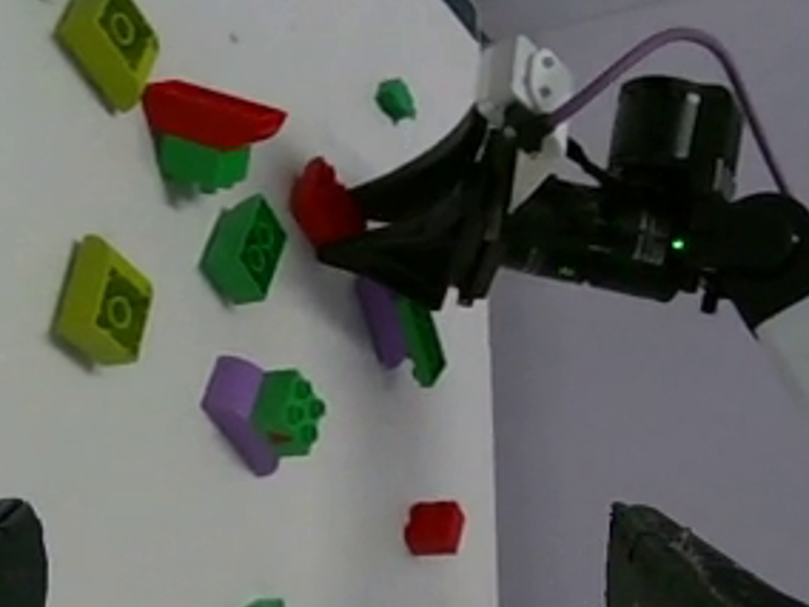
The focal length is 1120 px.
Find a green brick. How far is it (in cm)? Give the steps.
Position in the image: (246, 246)
Endpoints: (227, 298), (264, 196)
Size in the image = √((264 − 227)² + (298 − 196)²) = 109 px
Real size ≈ 5.7 cm
Distance = focal length × real size ÷ size in the image = 1120 × 5.7 ÷ 109 = 58.6 cm
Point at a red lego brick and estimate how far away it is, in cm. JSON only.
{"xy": [434, 520], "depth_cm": 75.1}
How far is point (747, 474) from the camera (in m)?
0.882
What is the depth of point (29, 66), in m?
0.462
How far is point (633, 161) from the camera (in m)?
0.617
